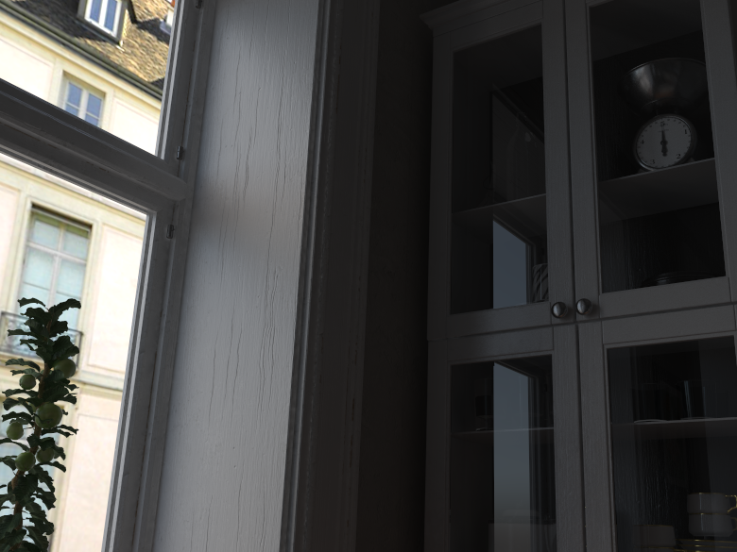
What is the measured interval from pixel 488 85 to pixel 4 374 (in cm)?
439

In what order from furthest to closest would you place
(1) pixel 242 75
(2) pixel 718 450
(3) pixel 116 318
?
1. (3) pixel 116 318
2. (1) pixel 242 75
3. (2) pixel 718 450

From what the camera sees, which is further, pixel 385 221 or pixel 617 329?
pixel 385 221

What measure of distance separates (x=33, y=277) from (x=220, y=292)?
4302 millimetres

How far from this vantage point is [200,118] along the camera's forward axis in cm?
219

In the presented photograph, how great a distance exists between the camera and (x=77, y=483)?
19.2 ft

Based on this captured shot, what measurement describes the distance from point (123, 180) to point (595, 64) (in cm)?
119

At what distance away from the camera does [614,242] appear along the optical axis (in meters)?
1.91

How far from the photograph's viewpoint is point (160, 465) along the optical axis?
1.92 metres

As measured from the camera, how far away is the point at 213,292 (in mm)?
1984

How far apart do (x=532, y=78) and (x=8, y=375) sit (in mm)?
4523

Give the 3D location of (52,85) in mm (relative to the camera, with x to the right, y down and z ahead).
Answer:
(-2287, -1383, 6165)

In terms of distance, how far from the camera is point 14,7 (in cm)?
601

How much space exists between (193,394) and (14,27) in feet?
16.3

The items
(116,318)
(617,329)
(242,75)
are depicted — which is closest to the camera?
(617,329)

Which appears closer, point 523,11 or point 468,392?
point 468,392

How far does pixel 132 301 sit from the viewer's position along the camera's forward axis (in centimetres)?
647

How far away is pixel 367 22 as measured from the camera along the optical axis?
2.18 metres

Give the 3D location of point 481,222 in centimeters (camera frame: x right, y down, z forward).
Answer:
(29, -14, 214)

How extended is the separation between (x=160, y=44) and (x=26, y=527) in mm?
6157

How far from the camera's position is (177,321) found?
202 cm

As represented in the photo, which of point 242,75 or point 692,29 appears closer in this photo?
point 692,29

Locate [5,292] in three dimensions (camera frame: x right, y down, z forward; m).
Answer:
(-2.39, 0.11, 5.62)
